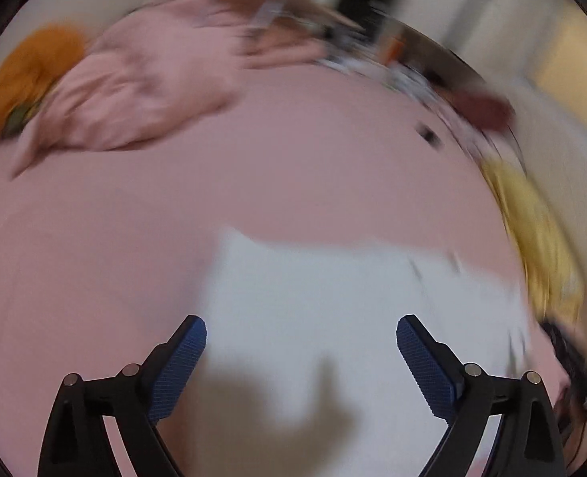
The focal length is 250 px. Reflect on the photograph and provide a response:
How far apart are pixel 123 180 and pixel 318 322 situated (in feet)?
0.92

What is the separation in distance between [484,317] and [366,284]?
20.9 cm

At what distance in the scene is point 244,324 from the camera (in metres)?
0.19

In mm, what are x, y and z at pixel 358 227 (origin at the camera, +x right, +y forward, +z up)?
(82, 305, 14)

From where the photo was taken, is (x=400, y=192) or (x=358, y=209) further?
(x=400, y=192)

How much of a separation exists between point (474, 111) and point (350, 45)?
69.5 centimetres

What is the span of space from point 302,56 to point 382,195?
0.73 metres

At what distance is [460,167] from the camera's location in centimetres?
62.3

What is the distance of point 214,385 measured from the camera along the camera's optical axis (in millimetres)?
154

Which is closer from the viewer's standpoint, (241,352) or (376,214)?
(241,352)

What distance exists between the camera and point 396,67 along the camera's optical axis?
1.02m

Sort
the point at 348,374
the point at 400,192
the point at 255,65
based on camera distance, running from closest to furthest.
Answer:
1. the point at 348,374
2. the point at 400,192
3. the point at 255,65

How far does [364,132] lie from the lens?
505mm

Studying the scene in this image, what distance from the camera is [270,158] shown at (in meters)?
0.34

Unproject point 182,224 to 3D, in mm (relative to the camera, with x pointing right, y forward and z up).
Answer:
(-115, 237, 15)

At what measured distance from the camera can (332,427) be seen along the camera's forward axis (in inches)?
5.95

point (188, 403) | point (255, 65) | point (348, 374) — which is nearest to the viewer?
point (188, 403)

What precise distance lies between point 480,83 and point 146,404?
179.8cm

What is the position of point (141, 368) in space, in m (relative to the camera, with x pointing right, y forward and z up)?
(-0.054, 0.065, -0.045)

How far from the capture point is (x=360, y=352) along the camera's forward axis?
198 mm

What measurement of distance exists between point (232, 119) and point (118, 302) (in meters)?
0.34

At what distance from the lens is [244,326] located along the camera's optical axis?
0.19 metres

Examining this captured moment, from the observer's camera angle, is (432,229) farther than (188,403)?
Yes
